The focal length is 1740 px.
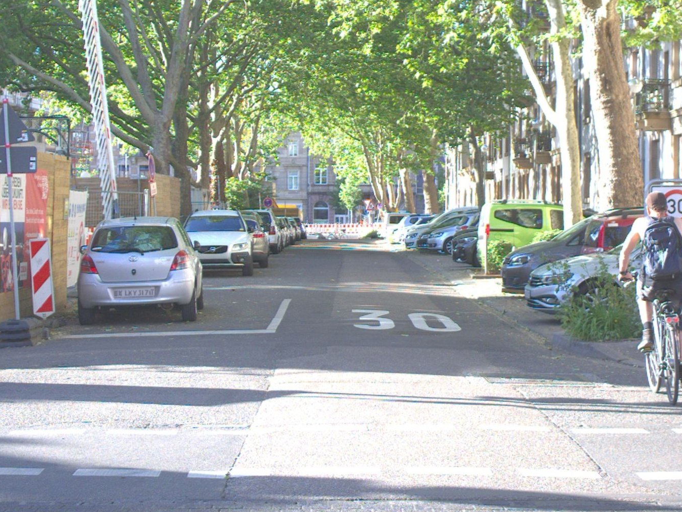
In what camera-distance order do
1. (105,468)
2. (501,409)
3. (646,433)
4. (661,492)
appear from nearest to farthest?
1. (661,492)
2. (105,468)
3. (646,433)
4. (501,409)

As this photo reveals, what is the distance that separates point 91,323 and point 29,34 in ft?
125

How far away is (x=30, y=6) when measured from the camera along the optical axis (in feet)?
193

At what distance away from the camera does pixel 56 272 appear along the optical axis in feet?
80.6

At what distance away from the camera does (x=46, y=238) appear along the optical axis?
968 inches

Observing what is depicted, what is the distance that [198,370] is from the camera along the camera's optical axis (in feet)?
57.5

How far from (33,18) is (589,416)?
5451 cm

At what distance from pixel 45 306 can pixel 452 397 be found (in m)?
10.9

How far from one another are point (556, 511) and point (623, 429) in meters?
3.70

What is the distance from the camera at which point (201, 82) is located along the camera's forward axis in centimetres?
6948

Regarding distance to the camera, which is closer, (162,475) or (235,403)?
(162,475)

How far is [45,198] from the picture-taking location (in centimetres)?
2519

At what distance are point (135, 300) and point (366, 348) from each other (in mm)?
5572

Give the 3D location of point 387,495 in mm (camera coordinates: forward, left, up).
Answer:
(10137, -266, -1379)

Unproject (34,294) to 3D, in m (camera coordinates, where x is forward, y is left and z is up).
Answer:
(21.41, 3.77, -0.47)

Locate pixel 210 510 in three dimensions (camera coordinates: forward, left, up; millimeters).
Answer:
(9653, 722, -1395)

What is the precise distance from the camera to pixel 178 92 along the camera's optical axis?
69037 mm

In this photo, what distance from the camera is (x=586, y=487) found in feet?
34.2

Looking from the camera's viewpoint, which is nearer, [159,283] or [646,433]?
[646,433]

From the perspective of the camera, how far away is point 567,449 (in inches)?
470

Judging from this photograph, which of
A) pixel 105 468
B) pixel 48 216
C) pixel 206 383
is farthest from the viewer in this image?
pixel 48 216

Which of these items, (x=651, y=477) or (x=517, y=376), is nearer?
(x=651, y=477)

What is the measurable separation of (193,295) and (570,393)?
32.1ft
